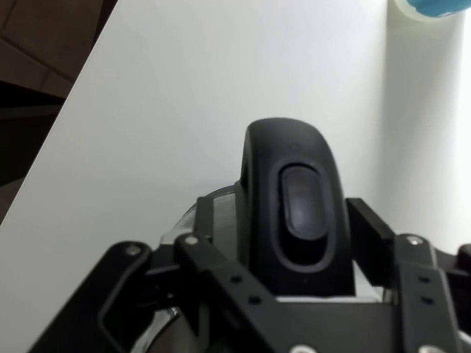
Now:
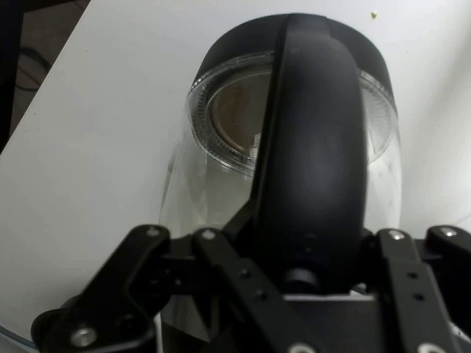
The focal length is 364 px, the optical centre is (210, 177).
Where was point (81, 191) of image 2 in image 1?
out of view
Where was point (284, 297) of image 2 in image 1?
on the gripper
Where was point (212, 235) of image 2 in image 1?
on the gripper
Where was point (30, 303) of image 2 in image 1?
out of view
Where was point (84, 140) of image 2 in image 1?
[26, 326]
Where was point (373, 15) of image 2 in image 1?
hidden
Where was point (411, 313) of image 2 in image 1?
on the gripper
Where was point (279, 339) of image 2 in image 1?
on the gripper
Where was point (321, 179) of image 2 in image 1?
moved
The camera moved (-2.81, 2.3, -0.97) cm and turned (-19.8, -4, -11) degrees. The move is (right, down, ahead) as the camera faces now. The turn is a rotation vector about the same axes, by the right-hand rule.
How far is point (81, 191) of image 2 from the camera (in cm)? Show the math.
Match in image 1: out of view, so can't triangulate
Estimated depth ≈ 45.6 cm
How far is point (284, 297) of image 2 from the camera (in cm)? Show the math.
Match in image 1: it moves with the camera, so can't triangulate
Estimated depth ≈ 8.8 cm
